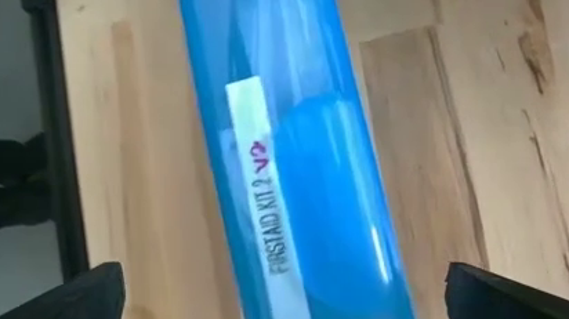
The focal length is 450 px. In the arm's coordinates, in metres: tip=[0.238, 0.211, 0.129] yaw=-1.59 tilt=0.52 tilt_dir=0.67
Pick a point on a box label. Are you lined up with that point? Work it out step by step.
Box label: at (275, 245)
Going straight down, the gripper lands at: (292, 279)
Offset right in the image ≈ -0.004 m
Offset up in the image ≈ 0.008 m
Image right, in the arm's axes = (cos(yaw), sin(yaw)) = (cos(-1.59), sin(-1.59)) = (-0.019, -1.000)
Image up, in the arm's axes = (-sin(yaw), cos(yaw)) = (1.000, -0.019)
Move = offset right · image right + offset up · image up = -0.004 · (-0.019, -1.000) + 0.008 · (1.000, -0.019) = (0.008, 0.004) m
Goal = tip + move = (0.238, 0.211) + (0.008, 0.004) = (0.246, 0.215) m
Distance to move = √(0.008² + 0.004²) = 0.009 m
Lined up (within 0.02 m)? 0.009 < 0.02, so yes
